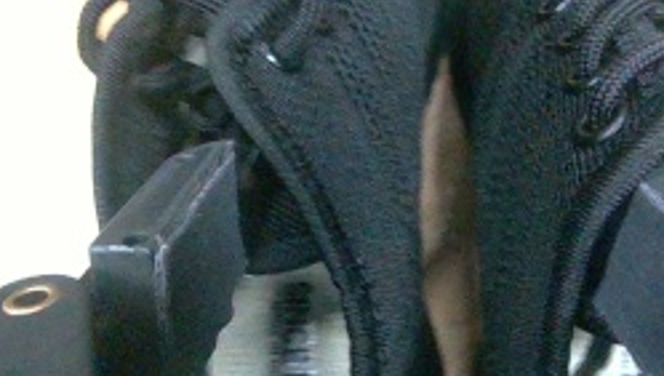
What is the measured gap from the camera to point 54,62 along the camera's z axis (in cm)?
23.8

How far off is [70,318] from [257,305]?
10.5cm

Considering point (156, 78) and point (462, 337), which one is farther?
point (462, 337)

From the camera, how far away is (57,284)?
72 millimetres

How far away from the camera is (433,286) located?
0.188 meters

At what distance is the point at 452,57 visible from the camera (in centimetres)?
20.1

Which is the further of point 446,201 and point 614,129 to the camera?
point 446,201

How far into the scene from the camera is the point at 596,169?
0.299 feet

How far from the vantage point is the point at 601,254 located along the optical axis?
94mm

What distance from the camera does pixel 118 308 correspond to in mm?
75

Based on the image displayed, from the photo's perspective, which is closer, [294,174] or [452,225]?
[294,174]

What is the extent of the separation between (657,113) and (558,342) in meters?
0.040

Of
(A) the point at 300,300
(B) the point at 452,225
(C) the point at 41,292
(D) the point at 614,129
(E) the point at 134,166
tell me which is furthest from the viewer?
(B) the point at 452,225

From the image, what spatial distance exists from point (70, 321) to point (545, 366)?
0.236 ft

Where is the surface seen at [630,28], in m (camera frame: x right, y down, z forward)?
(0.054, -0.029, 0.100)

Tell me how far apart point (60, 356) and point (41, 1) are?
232 mm

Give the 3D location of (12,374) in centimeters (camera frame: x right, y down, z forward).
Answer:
(-3.2, 1.9, 6.0)

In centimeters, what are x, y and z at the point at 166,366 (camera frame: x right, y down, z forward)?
(-2.1, 2.3, 7.7)

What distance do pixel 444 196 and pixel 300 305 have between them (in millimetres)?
63

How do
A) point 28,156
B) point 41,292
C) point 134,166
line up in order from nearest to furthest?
point 41,292, point 134,166, point 28,156

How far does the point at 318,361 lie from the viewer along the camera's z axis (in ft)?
0.531

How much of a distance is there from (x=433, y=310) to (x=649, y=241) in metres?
0.109

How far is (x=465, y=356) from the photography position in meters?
0.178
